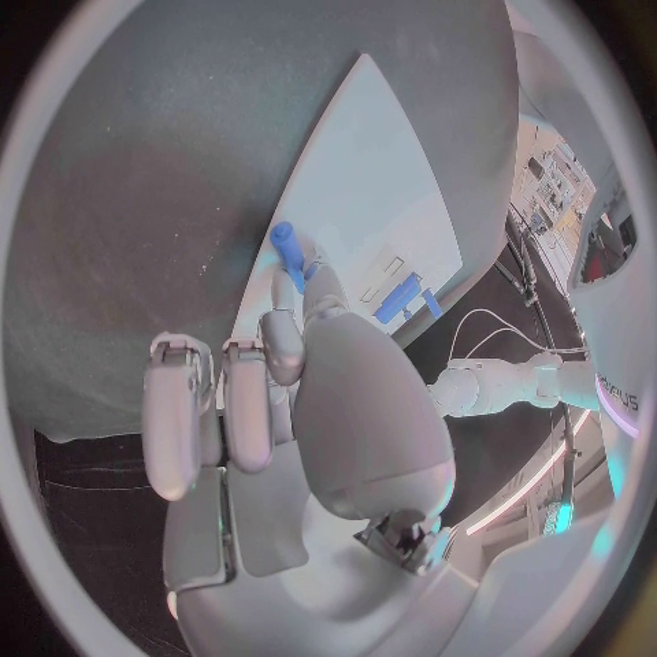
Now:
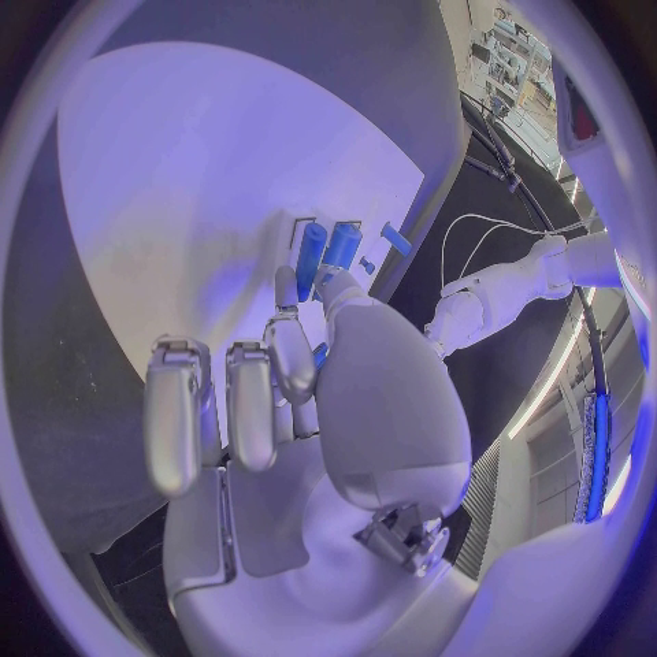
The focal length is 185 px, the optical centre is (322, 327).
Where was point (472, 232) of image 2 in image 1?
[485, 325]
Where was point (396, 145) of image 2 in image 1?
[455, 236]
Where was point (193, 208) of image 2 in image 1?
[360, 212]
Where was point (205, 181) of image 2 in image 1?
[374, 203]
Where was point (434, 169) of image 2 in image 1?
[471, 261]
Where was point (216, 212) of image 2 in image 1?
[366, 224]
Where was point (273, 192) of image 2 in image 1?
[391, 232]
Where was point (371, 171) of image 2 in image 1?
[435, 247]
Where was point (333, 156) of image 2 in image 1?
[424, 229]
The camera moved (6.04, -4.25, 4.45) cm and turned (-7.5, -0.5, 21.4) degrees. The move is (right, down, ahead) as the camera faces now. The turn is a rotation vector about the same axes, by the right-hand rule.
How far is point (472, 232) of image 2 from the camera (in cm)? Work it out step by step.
Same point in image 1: (485, 325)
Lens distortion: too large to triangulate
Depth ≈ 50.9 cm
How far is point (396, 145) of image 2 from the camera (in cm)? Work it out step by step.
Same point in image 1: (455, 236)
Lens distortion: too large to triangulate
Depth ≈ 15.1 cm
